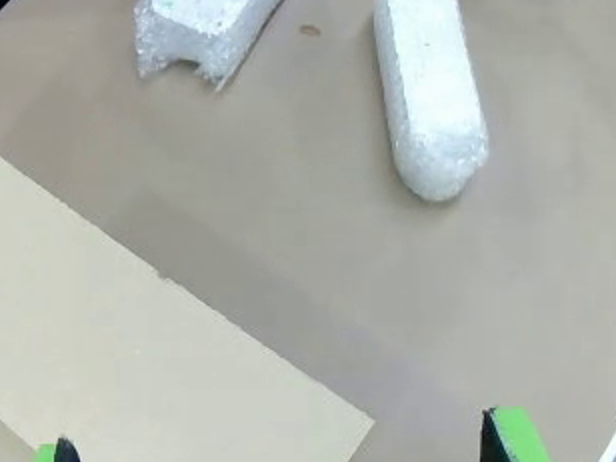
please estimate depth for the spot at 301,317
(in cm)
49.3
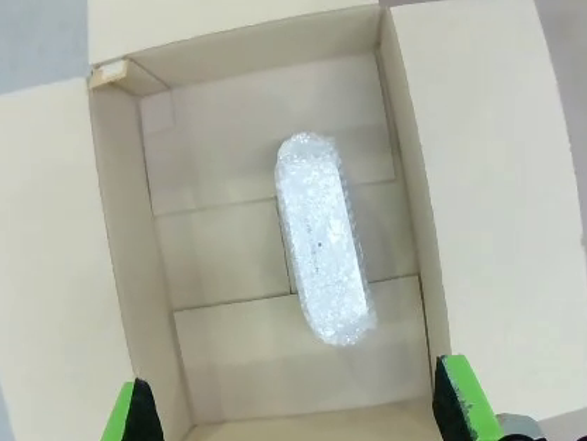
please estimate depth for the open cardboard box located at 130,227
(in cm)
43.3
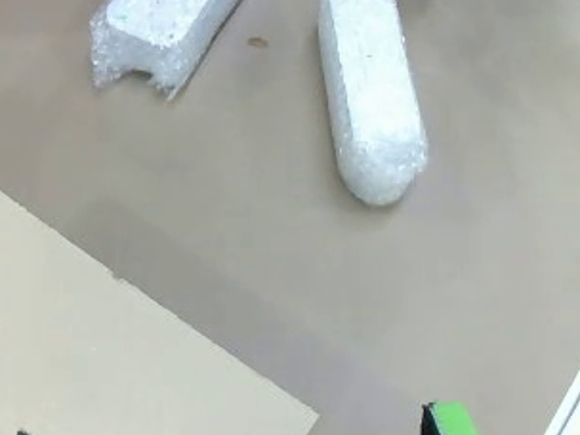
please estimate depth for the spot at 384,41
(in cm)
48.2
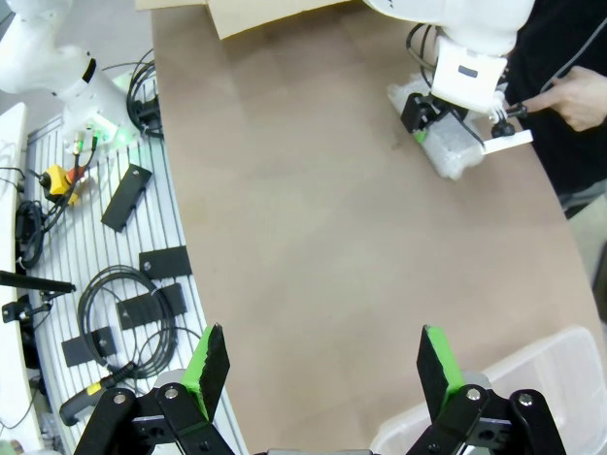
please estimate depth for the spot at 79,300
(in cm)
66.1
